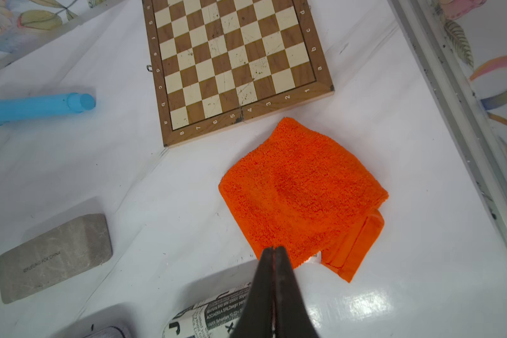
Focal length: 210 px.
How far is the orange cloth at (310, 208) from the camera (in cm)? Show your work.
True size ≈ 17.6 cm
Edges: (237, 163), (371, 245)
Size in the image = √((371 − 237)² + (245 − 163)²) = 157 px
Distance = focal length × true size ÷ size in the image = 210 × 17.6 ÷ 157 = 23.5 cm
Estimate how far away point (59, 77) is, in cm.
37.2
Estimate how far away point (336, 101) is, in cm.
27.2
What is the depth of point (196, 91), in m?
0.298
